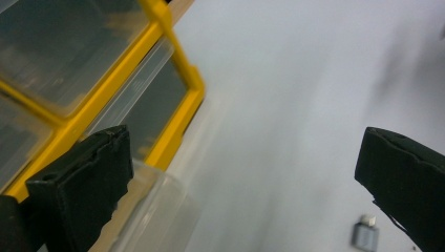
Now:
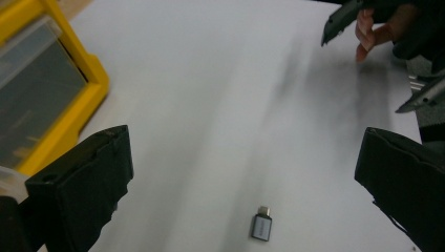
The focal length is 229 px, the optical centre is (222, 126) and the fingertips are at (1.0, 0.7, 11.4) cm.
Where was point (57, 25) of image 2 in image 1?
[171, 44]
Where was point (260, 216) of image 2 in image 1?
[363, 226]
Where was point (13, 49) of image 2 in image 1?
[143, 69]
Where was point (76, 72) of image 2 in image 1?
[180, 82]
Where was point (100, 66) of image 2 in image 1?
[198, 74]
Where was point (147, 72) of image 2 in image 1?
[237, 77]
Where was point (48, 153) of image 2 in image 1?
[163, 152]
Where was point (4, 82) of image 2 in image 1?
[139, 96]
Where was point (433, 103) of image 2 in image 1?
out of view
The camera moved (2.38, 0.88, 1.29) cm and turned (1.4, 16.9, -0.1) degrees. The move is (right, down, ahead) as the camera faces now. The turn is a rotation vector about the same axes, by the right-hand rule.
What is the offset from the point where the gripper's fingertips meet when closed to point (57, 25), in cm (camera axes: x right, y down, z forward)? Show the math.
In image 1: (171, 44)
Lens distortion: small, but the shift is too small to rely on once the turn is undone
Estimated depth ≈ 18.7 cm
Right of the camera ≈ -13.7 cm
Down from the camera ≈ -8.3 cm
From the fingertips = (right, down, depth) − fingertips = (-13.7, -8.3, 18.7) − (1.0, 0.7, 11.4) = (-14.7, -9.0, 7.3) cm
Between the fingers? no
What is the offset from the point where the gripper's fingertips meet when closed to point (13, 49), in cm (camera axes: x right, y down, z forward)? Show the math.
In image 1: (143, 69)
Lens distortion: small
Corrected for the turn = (143, 69) rotated by (-1.4, -16.9, 0.1) degrees = (57, 66)
Disparity in x = 57 − 13 = 44 px
Pixels from centre = 57 − 222 = -165 px
Depth = (focal length × move right − pixels from centre × move ahead) ÷ disparity = (229 × 2.38 − (-165) × 1.29) ÷ 44 = (545.02 − (-212.85)) ÷ 44 = 757.87 ÷ 44 = 17.2 cm
Right of the camera ≈ -15.9 cm
Down from the camera ≈ -5.8 cm
From the fingertips = (right, down, depth) − fingertips = (-15.9, -5.8, 17.2) − (1.0, 0.7, 11.4) = (-16.9, -6.5, 5.8) cm
Between the fingers? no
